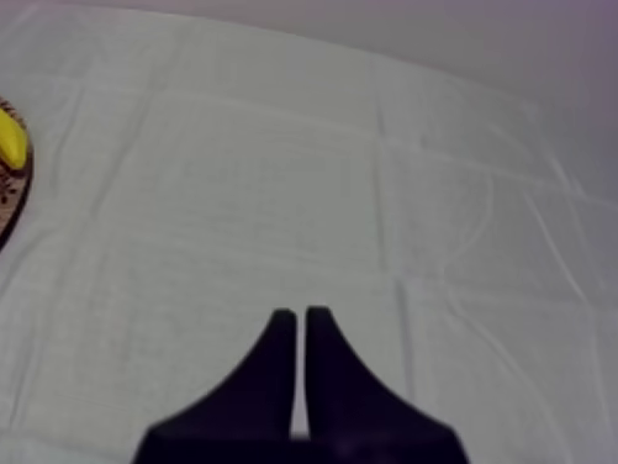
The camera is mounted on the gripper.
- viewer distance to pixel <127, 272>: 12.2 in
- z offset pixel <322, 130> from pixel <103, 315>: 7.1 in
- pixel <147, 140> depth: 15.9 in
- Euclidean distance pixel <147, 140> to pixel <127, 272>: 5.7 in
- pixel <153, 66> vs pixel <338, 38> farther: pixel <338, 38>
